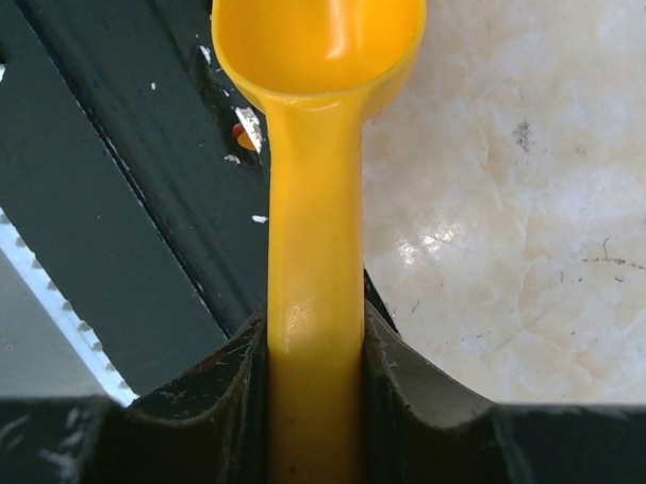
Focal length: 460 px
farther object (pixel x=632, y=381 | pixel x=69, y=45):
Pixel x=632, y=381.
farther object (pixel x=465, y=206 | pixel x=254, y=67):
Pixel x=465, y=206.
pixel x=427, y=131 depth value:
0.177m.
true distance pixel x=465, y=206 to pixel x=69, y=45:
0.164m.
point-to-point distance pixel x=114, y=190–pixel x=427, y=131:
0.125m.
range to pixel x=114, y=190:
0.184m.
pixel x=632, y=381–pixel x=254, y=67 distance:
0.207m.
pixel x=211, y=167 camera distance:
0.184m.
